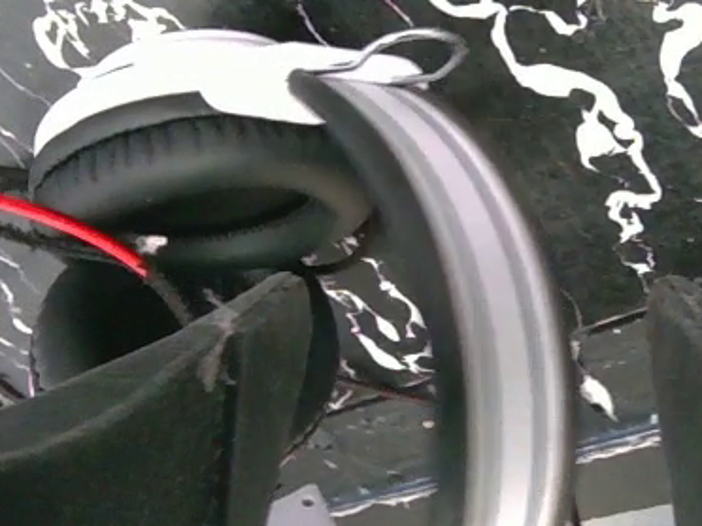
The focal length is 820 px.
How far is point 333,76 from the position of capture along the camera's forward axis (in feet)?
0.64

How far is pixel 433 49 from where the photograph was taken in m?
0.27

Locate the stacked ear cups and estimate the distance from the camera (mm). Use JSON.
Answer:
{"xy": [187, 161], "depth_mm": 224}

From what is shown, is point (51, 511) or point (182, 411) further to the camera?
point (182, 411)

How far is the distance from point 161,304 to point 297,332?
117 millimetres

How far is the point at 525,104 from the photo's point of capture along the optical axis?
267 mm

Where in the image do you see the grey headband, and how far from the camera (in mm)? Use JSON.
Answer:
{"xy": [480, 359], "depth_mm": 155}

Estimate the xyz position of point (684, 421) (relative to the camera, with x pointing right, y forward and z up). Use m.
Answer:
(0.047, 0.111, -0.023)

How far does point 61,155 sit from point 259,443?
14.5 cm

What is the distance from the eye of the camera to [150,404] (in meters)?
0.09

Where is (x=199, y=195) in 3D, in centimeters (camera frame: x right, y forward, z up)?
(-4.0, 23.3, 1.9)

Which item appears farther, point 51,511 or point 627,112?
point 627,112

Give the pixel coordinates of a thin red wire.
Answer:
[38, 217]

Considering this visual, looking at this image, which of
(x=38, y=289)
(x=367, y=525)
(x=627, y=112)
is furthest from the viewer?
(x=367, y=525)

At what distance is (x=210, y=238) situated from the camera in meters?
0.24

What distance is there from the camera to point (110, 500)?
0.08 m

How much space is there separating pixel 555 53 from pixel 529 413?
0.14 metres

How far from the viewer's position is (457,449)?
15.5 cm

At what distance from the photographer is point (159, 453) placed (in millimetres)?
92
